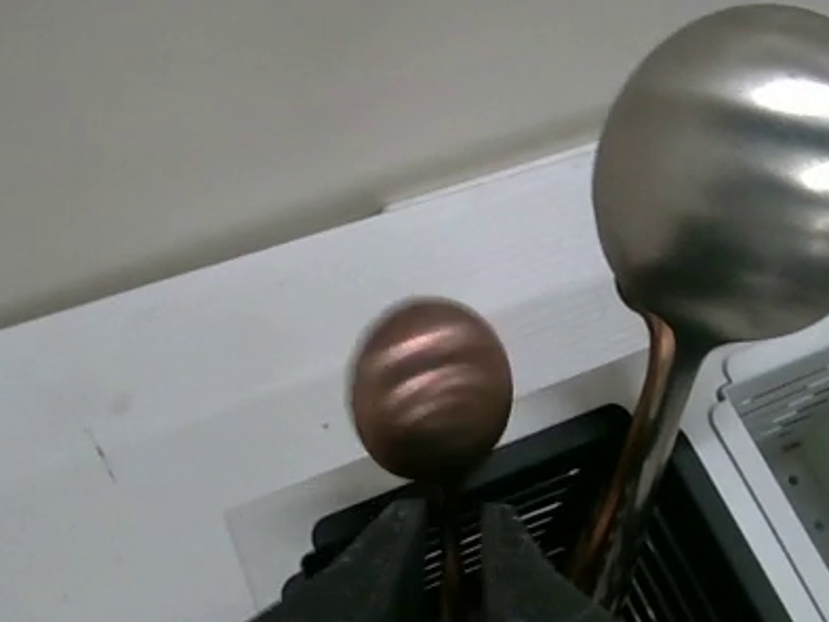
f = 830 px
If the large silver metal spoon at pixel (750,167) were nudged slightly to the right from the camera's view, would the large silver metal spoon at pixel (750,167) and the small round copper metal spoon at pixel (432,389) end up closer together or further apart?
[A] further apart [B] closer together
[A]
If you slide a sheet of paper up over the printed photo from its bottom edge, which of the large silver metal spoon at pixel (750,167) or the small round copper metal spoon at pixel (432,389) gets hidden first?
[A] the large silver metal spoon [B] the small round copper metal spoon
[B]
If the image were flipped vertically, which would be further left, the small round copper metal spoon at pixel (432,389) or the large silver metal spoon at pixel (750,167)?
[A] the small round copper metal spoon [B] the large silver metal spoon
[A]
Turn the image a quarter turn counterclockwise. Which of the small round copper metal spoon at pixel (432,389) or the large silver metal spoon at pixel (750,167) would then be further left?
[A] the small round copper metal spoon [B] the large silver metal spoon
[B]
